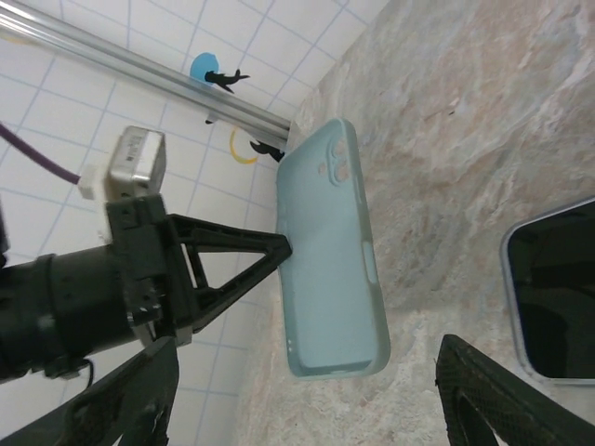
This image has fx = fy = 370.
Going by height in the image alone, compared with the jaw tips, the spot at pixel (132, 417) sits lower.
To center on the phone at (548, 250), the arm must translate right.
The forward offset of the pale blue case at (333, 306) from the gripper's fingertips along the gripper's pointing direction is 9 cm.
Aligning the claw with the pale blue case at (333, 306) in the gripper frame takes 1 cm right and 5 cm down.
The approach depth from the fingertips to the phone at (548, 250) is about 7 cm.
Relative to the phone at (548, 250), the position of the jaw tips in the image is lower.
